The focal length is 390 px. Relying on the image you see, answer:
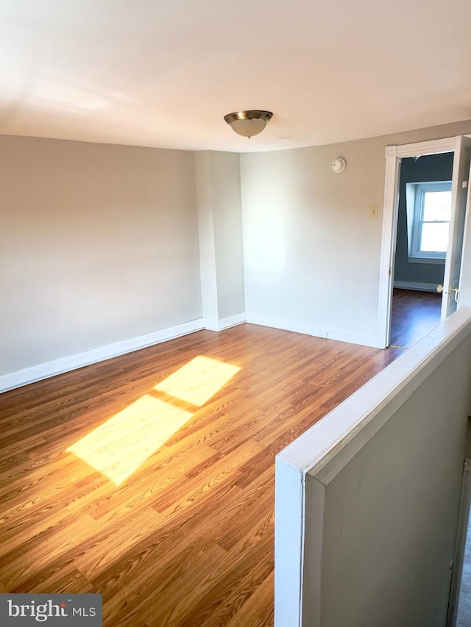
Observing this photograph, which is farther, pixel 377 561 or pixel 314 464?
pixel 377 561

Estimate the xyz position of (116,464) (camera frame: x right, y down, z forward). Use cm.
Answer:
(-75, 95, 247)

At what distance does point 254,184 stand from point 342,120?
1.97 metres

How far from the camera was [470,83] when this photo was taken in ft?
7.29

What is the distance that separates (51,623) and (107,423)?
146 centimetres

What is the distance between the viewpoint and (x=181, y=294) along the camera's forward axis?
4867 millimetres

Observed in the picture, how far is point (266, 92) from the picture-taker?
2.24 meters

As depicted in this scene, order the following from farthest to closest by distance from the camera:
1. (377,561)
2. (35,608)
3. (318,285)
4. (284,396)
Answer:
1. (318,285)
2. (284,396)
3. (35,608)
4. (377,561)

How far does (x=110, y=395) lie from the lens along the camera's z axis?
11.0 feet

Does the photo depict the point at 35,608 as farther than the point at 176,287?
No

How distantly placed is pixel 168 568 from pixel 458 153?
3.32m

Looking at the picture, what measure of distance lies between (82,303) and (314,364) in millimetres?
2376

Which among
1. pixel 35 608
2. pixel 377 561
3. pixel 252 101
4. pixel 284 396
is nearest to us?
pixel 377 561

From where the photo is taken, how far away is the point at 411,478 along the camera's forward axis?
1.44 m

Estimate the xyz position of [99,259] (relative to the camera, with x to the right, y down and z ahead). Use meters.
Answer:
(-1.37, -0.55, 3.97)

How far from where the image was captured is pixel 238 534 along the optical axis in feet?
6.29

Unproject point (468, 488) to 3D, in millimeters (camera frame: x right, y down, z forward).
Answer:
(1538, 1157, 2594)

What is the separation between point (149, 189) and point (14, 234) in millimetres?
1504

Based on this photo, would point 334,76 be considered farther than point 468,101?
No

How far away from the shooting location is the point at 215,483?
227 cm

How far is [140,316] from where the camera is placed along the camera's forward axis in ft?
14.6

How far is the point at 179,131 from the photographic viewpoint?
3.31 metres

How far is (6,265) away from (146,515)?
8.03ft
